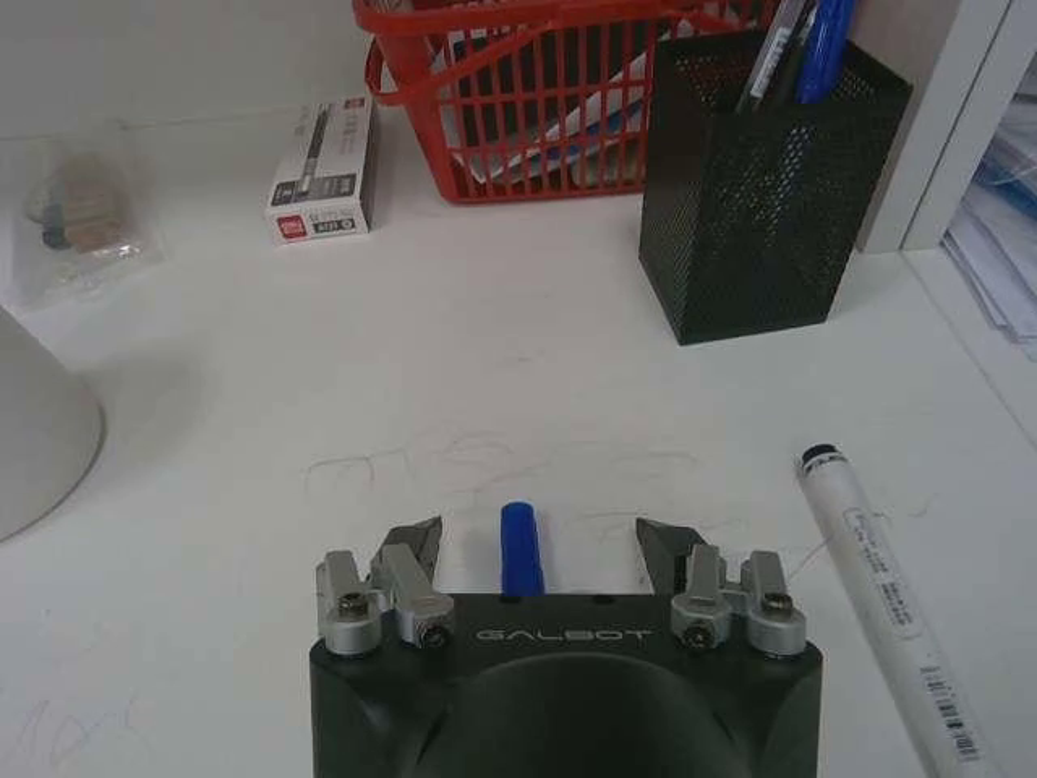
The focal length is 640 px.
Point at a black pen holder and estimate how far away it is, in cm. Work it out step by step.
Position in the image: (757, 198)
Opposite edges: (647, 181), (868, 200)
Span in pixels = √((868 − 647)² + (200 − 181)²) = 222 px
Actual span ≈ 9.1 cm
Distance from the camera = focal length × actual span / span in pixels = 640 × 9.1 / 222 = 26.2 cm
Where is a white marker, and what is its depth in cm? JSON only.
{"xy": [942, 725], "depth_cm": 17.5}
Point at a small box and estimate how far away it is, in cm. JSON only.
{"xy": [321, 190], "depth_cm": 37.5}
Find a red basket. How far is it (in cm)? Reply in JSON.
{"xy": [524, 93], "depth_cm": 32.4}
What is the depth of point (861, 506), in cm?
22.0
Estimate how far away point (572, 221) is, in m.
0.370
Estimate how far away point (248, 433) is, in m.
0.285
